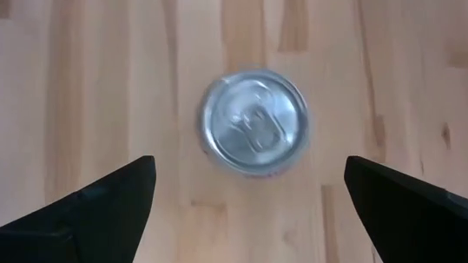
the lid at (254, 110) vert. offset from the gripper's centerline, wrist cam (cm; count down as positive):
-1.0
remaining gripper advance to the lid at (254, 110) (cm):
4.1
